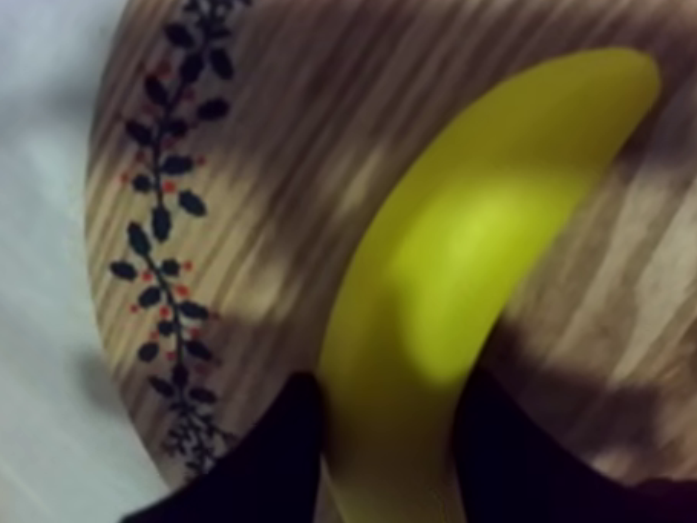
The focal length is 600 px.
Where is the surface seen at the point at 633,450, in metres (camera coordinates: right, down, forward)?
(0.085, 0.056, 0.156)

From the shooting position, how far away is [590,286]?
0.475 feet

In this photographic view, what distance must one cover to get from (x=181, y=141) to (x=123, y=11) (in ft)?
0.119

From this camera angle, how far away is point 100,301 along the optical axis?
151 mm

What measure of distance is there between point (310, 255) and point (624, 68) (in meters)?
0.086

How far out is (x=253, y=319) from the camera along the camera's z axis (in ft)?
0.495

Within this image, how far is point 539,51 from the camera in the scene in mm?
126

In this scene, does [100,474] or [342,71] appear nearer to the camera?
[342,71]

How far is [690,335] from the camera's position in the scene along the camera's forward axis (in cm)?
14.4

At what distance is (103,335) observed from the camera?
0.154 m

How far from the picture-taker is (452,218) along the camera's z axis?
0.110 m

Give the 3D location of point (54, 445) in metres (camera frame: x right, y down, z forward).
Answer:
(-0.108, 0.066, 0.189)

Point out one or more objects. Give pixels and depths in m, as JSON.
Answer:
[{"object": "banana", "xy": [478, 259], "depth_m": 0.111}, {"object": "board", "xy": [250, 167], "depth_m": 0.138}]

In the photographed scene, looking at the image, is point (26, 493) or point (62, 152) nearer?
point (62, 152)

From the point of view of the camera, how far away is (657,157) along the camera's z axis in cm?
13.2

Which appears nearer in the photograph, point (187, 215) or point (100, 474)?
point (187, 215)

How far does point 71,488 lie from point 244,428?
3.65 inches

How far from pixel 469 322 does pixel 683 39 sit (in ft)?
0.294
